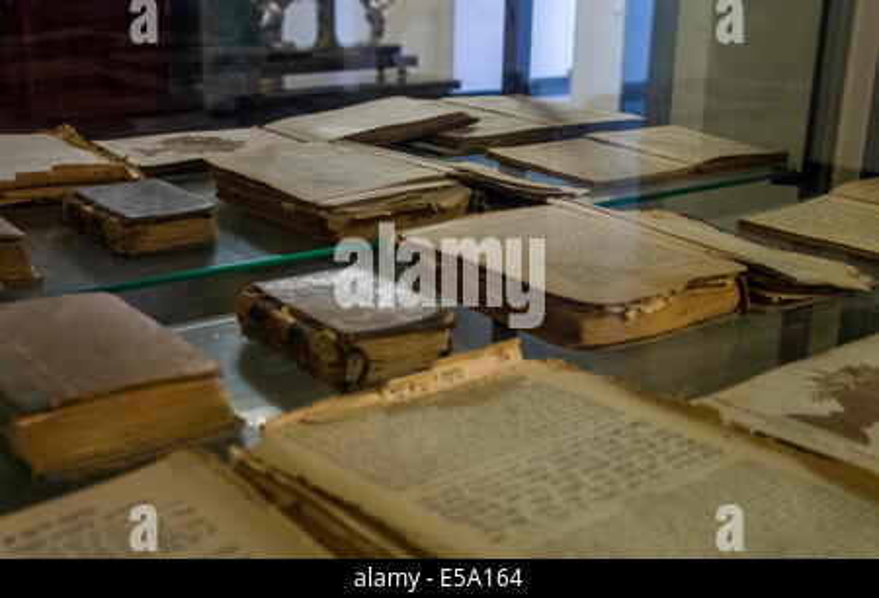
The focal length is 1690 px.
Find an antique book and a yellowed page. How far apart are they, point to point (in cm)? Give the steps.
Antique book: at (596, 272), depth ≈ 108.4 cm
Yellowed page: at (588, 253), depth ≈ 111.7 cm
Offset in the image plane ≈ 1.4 cm
Depth offset = 111.7 - 108.4 = 3.3 cm
Total distance = √(offset in the image plane² + depth offset²) = √(1.4² + 3.3²) = 3.6 cm
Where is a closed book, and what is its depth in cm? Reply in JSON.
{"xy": [344, 327], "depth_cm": 96.9}
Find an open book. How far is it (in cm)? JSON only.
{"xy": [637, 155], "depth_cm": 143.1}
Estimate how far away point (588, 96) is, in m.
1.586
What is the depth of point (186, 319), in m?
1.096
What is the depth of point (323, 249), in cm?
116.4
